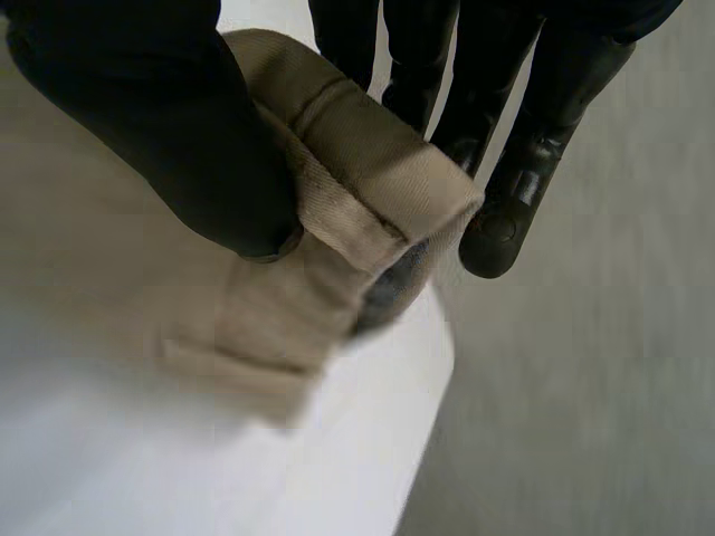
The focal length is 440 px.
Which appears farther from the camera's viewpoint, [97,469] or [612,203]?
[612,203]

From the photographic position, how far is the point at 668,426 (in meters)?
0.626

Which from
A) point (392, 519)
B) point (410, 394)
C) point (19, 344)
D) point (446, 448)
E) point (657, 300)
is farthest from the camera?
point (446, 448)

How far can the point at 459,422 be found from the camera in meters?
0.753

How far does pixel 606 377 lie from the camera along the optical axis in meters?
0.641

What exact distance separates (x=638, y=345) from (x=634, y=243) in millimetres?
148

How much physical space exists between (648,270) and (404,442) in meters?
0.408

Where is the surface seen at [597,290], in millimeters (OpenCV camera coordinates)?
(341, 37, 612)

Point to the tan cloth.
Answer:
(358, 168)

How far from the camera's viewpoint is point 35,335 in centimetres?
18.6

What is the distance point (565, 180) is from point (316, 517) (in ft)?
1.680

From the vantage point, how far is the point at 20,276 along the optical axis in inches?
7.41

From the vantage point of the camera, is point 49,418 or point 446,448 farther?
point 446,448

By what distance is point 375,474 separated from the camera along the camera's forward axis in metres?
0.375

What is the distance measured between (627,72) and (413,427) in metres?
0.491

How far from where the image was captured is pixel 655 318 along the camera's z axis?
59.5 centimetres

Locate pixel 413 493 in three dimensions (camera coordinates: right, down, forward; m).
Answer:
(0.115, 0.437, 0.836)

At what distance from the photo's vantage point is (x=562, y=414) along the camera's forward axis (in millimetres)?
681
